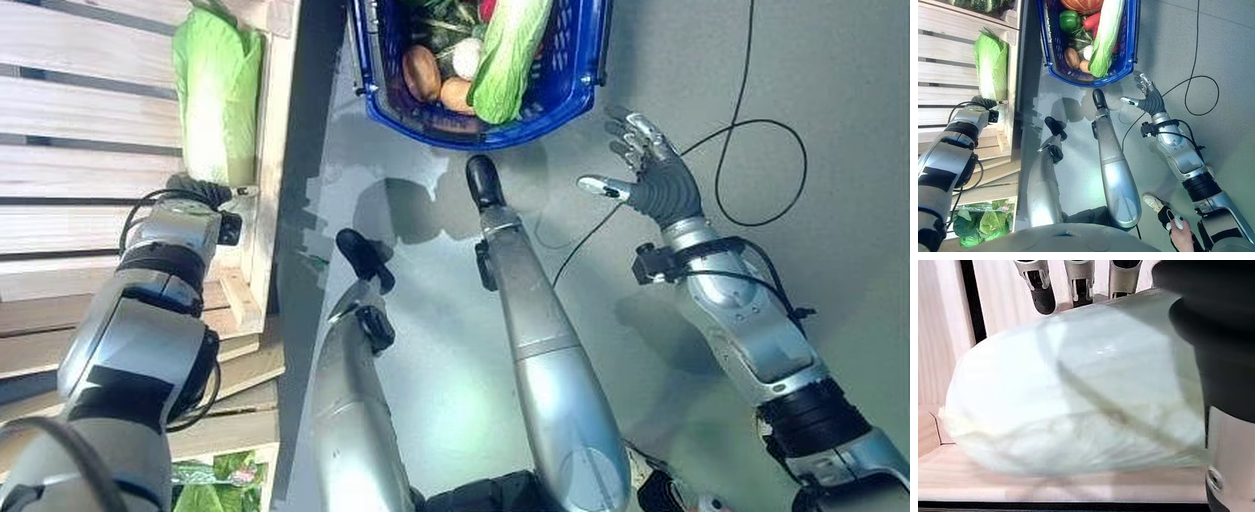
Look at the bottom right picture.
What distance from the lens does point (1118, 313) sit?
10.3 cm

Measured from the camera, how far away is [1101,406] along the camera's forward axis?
0.359 feet

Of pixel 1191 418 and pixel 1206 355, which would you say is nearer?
pixel 1206 355

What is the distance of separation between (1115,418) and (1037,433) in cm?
3.8

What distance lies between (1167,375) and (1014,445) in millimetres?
79

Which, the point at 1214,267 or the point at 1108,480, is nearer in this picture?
the point at 1214,267

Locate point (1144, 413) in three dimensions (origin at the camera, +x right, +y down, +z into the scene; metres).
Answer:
(0.025, 0.011, 0.106)

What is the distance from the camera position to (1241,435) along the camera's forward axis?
0.066m

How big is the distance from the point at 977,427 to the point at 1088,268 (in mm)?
102

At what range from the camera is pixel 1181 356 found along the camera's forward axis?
98 mm

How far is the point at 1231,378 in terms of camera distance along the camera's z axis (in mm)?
61

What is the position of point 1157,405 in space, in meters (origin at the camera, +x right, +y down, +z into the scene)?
(0.030, 0.008, 0.104)

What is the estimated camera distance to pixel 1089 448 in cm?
11.7

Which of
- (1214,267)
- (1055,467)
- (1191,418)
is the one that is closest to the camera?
(1214,267)

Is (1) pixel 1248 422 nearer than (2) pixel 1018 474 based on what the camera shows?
Yes

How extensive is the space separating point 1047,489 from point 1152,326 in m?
0.095

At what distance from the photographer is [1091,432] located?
11.3 cm

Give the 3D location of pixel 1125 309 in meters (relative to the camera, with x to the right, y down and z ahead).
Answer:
(0.017, -0.031, 0.103)

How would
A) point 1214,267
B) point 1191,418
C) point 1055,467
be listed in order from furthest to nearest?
point 1055,467, point 1191,418, point 1214,267

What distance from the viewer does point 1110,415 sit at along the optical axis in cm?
10.9

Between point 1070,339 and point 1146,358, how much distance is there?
0.034 m

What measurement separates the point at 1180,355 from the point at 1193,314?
0.134ft

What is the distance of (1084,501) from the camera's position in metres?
0.125
